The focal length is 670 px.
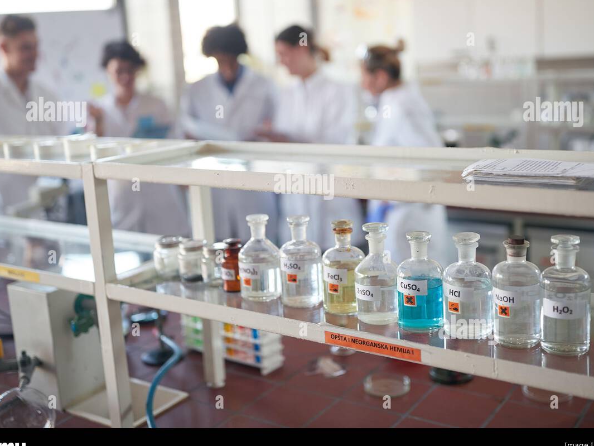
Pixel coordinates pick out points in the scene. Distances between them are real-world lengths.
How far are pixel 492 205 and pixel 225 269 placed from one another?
705mm

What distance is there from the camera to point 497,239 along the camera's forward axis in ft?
12.1

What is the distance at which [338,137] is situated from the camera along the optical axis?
11.2 ft

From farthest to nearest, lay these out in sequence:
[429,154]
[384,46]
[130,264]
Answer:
1. [384,46]
2. [130,264]
3. [429,154]

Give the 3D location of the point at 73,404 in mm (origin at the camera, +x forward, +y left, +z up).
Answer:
(1960, 649, -528)

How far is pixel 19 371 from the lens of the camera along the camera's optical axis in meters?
1.87

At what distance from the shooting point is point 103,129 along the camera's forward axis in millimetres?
3463

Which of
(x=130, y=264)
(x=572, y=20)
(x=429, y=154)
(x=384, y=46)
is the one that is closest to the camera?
(x=429, y=154)

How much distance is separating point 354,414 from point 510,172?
0.87 meters

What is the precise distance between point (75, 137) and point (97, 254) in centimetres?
62

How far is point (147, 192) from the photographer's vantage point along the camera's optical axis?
10.5 feet

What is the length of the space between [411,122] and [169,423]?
5.49 ft

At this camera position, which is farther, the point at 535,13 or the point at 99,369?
the point at 535,13

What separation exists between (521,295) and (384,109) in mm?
1877

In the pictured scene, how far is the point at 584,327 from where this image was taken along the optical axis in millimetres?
1173

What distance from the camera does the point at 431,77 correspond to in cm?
461

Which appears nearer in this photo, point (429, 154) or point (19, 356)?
point (429, 154)

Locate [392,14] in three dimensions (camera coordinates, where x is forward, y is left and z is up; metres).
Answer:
(5.67, -0.82, 1.78)

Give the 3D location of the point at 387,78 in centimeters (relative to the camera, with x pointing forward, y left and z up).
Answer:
(294, -40, 64)

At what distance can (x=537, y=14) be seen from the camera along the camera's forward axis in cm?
448

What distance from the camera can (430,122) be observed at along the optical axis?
2.92 m

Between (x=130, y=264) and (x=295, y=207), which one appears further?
(x=295, y=207)

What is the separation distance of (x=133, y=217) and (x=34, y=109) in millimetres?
715
